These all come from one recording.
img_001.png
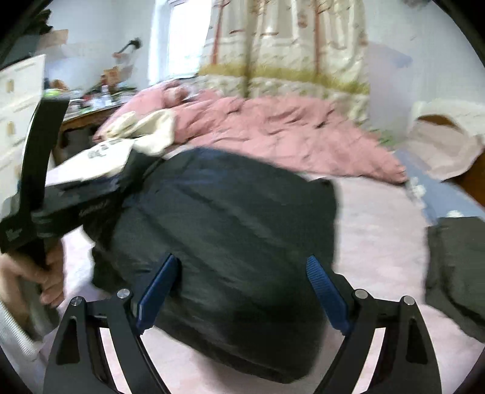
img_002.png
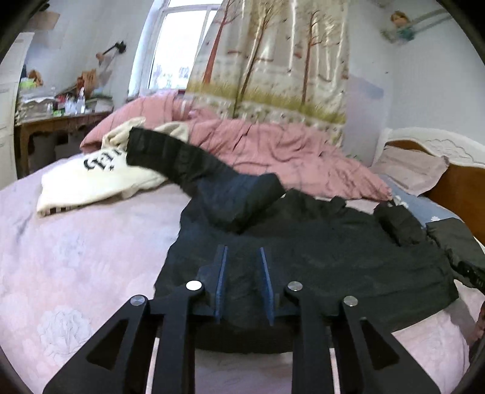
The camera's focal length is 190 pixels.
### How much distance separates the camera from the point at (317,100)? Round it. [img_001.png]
Approx. 0.66 m

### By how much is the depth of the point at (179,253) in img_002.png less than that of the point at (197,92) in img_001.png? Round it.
0.72 m

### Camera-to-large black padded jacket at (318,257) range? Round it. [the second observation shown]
Approx. 0.22 m

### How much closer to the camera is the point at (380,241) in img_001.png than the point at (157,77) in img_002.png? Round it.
0.99 m

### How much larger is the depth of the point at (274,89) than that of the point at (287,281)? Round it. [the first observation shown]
Approx. 0.90 m

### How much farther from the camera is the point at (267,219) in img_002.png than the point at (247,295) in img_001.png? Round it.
0.25 m

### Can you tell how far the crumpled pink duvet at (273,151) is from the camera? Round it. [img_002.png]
Approx. 0.73 m

